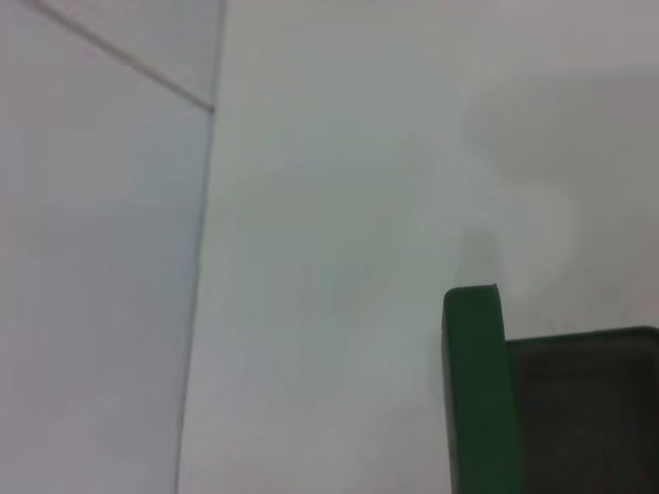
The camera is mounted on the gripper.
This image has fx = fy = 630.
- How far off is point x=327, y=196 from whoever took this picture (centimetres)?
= 37.5
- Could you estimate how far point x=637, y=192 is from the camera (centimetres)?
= 26.9
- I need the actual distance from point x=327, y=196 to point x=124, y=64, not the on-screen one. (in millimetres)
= 146
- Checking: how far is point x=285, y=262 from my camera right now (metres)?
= 0.381
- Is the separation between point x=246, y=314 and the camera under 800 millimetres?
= yes
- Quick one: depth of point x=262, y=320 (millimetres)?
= 379
